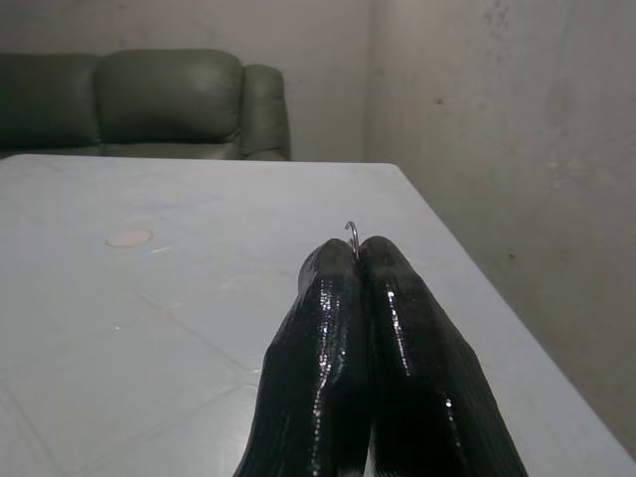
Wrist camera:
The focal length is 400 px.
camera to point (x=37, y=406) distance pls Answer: About 24 centimeters
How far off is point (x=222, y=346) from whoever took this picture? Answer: About 28 centimeters
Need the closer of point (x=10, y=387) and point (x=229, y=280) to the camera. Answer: Point (x=10, y=387)
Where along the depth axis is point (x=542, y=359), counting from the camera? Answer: About 27 centimeters
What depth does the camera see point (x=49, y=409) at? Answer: About 23 centimeters
